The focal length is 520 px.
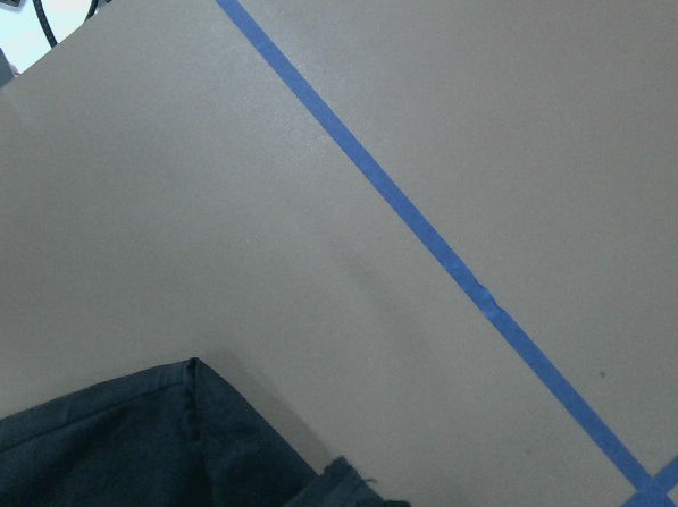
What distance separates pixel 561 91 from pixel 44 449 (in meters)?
0.342

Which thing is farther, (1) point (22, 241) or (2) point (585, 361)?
(1) point (22, 241)

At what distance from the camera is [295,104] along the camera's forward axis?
30.2 cm

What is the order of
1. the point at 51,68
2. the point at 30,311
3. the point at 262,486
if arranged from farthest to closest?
the point at 51,68, the point at 30,311, the point at 262,486

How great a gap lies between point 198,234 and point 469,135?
16.2 cm

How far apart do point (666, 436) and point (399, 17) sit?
0.878 feet

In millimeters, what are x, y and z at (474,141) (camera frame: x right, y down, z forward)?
(75, -63, 293)

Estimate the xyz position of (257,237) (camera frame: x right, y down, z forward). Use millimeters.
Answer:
(-46, -9, 293)

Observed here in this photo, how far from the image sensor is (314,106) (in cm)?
30.2

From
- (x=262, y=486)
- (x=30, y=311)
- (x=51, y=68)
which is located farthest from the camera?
(x=51, y=68)

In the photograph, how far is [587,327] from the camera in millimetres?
275

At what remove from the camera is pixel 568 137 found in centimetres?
28.9

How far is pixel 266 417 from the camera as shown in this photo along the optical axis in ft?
0.919

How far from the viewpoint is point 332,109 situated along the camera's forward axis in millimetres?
301

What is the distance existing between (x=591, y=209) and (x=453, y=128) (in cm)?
8.6

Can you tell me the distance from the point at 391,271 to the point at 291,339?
0.215ft

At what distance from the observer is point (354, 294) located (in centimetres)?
28.5

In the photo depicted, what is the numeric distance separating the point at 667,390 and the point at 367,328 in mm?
156

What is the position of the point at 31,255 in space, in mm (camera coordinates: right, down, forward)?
(-176, 1, 299)

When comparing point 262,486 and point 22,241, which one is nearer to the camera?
point 262,486

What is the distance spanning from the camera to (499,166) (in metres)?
0.290

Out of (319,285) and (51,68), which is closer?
(319,285)

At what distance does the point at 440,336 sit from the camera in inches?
11.00
